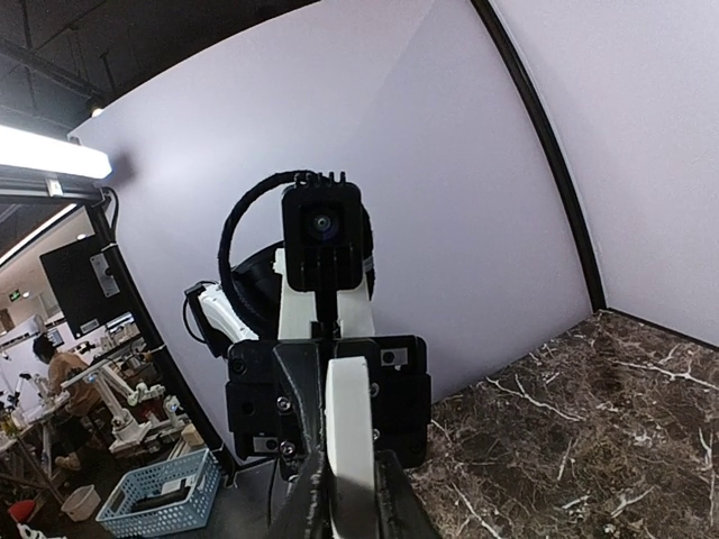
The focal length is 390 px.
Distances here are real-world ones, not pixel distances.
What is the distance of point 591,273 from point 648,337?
0.858ft

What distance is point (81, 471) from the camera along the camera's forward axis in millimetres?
2509

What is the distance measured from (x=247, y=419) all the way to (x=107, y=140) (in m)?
0.828

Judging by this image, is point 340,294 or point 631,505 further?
point 631,505

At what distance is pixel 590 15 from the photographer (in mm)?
484

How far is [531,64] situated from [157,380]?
57.87 inches

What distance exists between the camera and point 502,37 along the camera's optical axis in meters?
0.743

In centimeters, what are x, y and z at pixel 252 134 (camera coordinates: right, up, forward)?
(-20.2, 28.4, 75.1)

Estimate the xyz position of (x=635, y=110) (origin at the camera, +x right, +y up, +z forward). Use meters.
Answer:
(0.504, 0.282, 0.507)

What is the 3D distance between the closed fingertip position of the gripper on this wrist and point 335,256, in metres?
0.105

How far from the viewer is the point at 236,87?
73.5cm

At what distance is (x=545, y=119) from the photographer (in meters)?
0.774

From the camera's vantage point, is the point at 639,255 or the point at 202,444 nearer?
the point at 639,255

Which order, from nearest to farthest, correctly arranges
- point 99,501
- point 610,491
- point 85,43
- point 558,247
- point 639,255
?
1. point 610,491
2. point 639,255
3. point 558,247
4. point 99,501
5. point 85,43

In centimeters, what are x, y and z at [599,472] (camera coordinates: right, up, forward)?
(35.4, -28.5, 41.3)

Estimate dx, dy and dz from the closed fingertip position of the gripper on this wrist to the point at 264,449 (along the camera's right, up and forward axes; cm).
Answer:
(-4.4, -4.1, 8.8)

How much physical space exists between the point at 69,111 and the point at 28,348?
7.113ft

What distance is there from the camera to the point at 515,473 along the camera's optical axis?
501 mm

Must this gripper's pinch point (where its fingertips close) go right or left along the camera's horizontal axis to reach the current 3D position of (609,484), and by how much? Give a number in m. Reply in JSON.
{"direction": "right", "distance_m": 0.353}

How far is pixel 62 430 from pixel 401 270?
348.6cm

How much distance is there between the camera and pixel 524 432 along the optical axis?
22.87 inches

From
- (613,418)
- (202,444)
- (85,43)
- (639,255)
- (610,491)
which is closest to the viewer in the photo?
(610,491)

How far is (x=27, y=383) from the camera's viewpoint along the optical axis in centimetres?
264.4

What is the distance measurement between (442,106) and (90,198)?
31.04 inches

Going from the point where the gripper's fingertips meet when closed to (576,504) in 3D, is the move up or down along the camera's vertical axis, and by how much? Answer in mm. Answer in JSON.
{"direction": "down", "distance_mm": 261}

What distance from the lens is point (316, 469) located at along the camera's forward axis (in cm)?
8.0

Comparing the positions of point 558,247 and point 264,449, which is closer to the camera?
point 264,449
